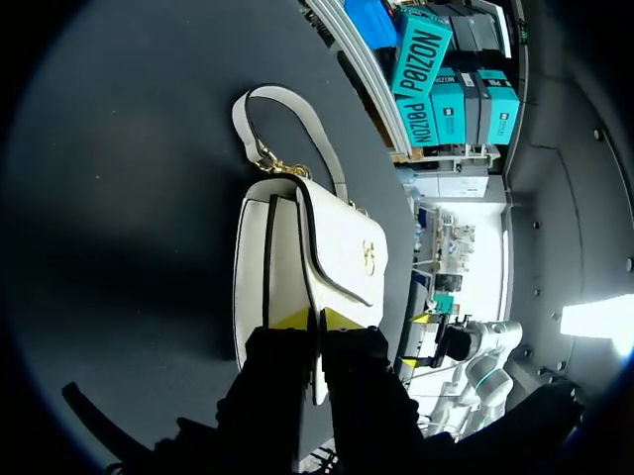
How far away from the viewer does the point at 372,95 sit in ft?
2.159

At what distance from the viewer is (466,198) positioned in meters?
4.082

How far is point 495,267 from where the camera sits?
12.349 ft

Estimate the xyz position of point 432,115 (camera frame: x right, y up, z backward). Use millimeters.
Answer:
(513, 534, -714)

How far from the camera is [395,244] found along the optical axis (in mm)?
538

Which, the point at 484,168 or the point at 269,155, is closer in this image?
the point at 269,155

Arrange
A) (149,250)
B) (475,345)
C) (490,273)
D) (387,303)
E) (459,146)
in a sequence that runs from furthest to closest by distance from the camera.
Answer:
1. (490,273)
2. (459,146)
3. (387,303)
4. (475,345)
5. (149,250)

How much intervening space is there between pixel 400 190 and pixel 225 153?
1.866ft

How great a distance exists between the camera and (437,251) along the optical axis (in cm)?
437.5

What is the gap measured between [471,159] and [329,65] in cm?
453.4

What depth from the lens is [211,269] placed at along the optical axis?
0.125 m

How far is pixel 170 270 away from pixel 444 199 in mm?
5318

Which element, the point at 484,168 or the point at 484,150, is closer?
the point at 484,150

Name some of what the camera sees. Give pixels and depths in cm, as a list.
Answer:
- strap (302, 111): 18.0 cm
- bag (326, 246): 11.3 cm

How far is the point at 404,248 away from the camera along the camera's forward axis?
25.70 inches

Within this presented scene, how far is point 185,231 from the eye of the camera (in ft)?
0.360

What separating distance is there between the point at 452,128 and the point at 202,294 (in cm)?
110.2

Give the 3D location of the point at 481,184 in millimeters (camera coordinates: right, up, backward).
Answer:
(3616, 1116, -3435)
